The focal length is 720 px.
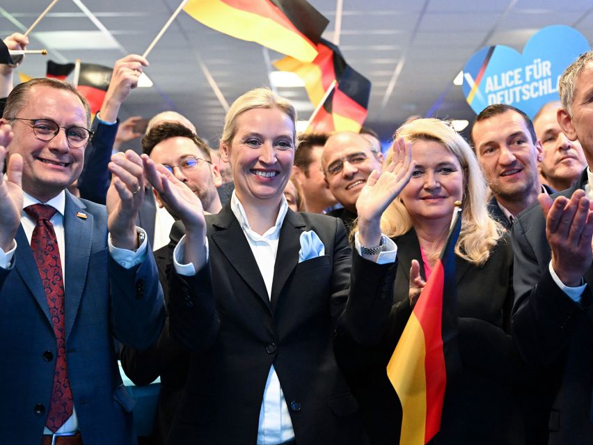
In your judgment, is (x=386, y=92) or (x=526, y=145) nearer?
(x=526, y=145)

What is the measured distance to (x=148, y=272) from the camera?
5.98 ft

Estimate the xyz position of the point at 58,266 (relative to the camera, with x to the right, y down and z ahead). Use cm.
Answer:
(-63, 12, 188)

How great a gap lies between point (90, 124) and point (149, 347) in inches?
27.0

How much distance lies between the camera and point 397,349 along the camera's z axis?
1955 mm

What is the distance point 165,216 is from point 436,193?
1459 millimetres

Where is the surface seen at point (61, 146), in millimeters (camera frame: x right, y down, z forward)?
(-654, -211, 1984)

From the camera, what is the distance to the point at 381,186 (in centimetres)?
199

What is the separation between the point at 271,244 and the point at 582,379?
36.7 inches

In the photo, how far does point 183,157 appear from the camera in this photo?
133 inches

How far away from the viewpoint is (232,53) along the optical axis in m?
8.78

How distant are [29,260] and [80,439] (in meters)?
0.46

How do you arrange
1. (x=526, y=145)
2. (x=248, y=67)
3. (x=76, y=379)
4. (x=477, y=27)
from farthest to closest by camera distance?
(x=248, y=67) → (x=477, y=27) → (x=526, y=145) → (x=76, y=379)

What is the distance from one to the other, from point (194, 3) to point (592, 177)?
2.38 meters

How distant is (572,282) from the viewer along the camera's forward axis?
1.86m

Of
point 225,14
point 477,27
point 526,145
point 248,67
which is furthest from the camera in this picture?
point 248,67

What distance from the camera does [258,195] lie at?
2.13 metres

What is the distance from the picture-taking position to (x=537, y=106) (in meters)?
4.37

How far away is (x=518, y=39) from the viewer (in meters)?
8.45

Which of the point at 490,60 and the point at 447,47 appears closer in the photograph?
the point at 490,60

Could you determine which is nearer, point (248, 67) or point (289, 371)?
point (289, 371)

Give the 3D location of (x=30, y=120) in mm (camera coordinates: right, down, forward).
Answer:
(-750, -289, 2009)

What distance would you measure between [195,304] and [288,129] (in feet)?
2.17
